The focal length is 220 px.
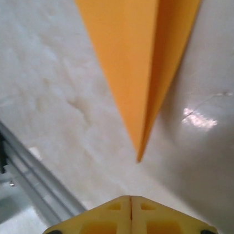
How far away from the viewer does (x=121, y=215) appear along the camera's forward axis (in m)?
0.072

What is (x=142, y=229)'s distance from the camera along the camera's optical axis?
0.064 meters

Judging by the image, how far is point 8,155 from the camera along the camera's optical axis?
0.314 metres

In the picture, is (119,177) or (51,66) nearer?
(119,177)

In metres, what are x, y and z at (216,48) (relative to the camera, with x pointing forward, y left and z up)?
(0.069, -0.032, 0.022)

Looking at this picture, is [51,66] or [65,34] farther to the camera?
[51,66]

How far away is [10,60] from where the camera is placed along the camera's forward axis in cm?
20.5

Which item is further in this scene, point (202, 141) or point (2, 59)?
point (2, 59)

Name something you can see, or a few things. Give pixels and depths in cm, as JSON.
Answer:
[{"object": "grey rail", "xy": [35, 175], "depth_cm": 24.4}]

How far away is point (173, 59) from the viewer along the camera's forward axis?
0.249ft

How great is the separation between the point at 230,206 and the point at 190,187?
0.056 feet

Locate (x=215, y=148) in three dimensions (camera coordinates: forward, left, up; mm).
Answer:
(78, -36, -12)

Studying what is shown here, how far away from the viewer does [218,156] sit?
0.078 m

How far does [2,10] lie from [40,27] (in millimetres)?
67

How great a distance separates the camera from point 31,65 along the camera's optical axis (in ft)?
0.574

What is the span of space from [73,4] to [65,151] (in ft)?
0.339

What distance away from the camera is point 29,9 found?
15.5 cm

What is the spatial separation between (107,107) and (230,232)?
8.0cm
